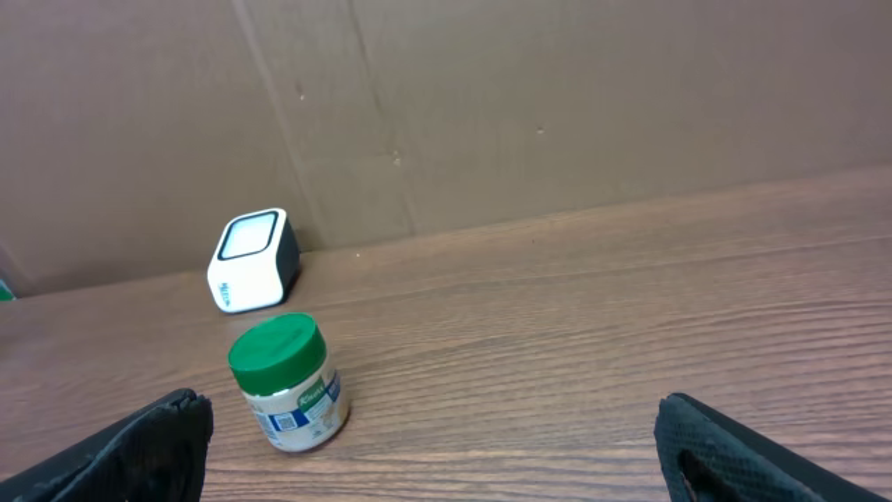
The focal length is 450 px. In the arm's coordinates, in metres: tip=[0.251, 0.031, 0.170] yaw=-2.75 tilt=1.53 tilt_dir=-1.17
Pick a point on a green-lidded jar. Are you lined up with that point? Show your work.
Green-lidded jar: pixel (280, 361)
Going straight down, the gripper lands: below the picture
Error right in the picture ~ -0.135 m
Error up in the picture ~ 0.166 m
Picture right, in the arm's axes = (cos(yaw), sin(yaw)) = (cos(-2.75), sin(-2.75)) = (-0.924, -0.382)
Picture up, in the arm's axes = (-sin(yaw), cos(yaw)) = (0.382, -0.924)
Move = error right * picture right + error up * picture up = -0.135 * (-0.924, -0.382) + 0.166 * (0.382, -0.924) = (0.188, -0.102) m
New position = tip + move = (0.251, 0.031) + (0.188, -0.102) = (0.439, -0.071) m
Distance to move = sqrt(0.188**2 + (-0.102)**2) = 0.214 m
Lined up (within 0.02 m)? 0.214 >= 0.02, so no
